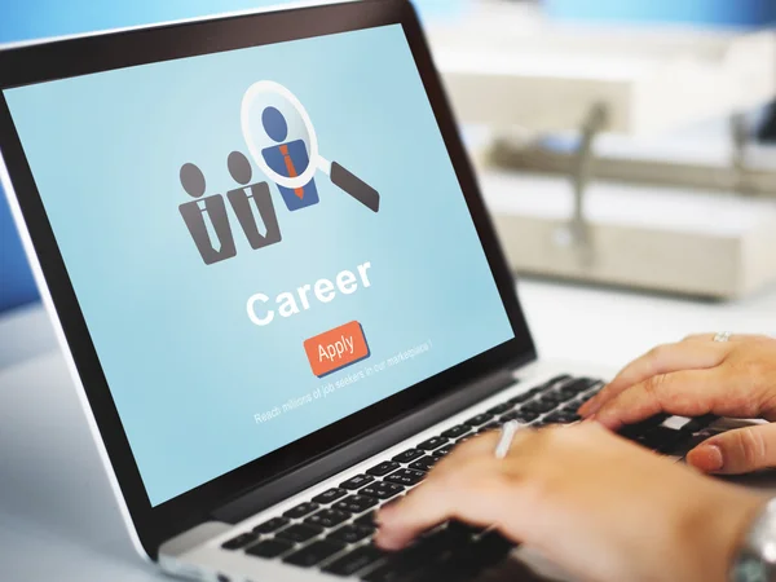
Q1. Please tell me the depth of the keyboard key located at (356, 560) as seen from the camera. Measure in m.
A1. roughly 0.671 m

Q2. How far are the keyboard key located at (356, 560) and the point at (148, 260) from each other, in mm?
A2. roughly 173 mm

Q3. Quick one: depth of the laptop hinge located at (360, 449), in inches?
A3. roughly 30.7 in

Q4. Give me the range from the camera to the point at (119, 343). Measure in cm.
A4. roughly 71.9 cm

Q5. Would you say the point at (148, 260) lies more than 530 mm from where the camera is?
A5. yes

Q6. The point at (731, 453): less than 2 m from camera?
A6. yes

